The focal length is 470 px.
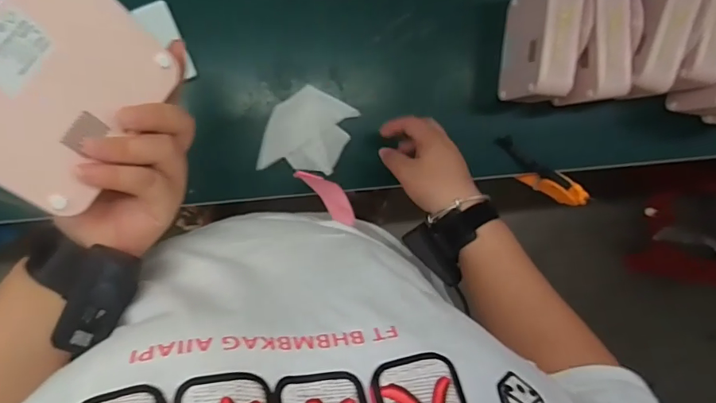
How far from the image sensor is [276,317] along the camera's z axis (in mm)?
233

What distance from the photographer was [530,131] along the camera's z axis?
74.1 cm

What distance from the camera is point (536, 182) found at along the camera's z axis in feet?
2.14

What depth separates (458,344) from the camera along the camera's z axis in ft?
0.75

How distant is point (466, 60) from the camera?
2.074 feet

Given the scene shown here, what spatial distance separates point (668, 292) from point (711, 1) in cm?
107.0

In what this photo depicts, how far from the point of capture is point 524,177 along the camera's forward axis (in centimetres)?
67.1

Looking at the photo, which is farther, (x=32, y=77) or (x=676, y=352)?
(x=676, y=352)

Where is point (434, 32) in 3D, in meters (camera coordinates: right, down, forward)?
(0.096, -0.216, 0.617)

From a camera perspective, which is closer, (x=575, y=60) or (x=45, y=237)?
(x=45, y=237)

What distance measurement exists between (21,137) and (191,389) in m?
0.18

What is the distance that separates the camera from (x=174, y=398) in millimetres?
182

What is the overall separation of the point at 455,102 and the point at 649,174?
921 mm

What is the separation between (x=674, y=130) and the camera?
0.71 metres

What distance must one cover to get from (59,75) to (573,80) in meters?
0.52

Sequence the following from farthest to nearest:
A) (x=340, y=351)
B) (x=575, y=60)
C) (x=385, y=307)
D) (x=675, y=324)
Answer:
(x=675, y=324)
(x=575, y=60)
(x=385, y=307)
(x=340, y=351)

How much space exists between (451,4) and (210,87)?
0.32 metres

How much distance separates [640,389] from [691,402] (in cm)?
149.7

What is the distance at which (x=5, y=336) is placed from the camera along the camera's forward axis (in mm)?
292

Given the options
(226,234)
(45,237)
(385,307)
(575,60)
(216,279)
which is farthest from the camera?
(575,60)

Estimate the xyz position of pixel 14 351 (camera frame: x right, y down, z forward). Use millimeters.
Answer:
(-219, 96, 288)

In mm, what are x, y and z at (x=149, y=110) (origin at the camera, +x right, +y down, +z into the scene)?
(-132, -58, 297)

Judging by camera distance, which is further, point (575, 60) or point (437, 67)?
point (437, 67)
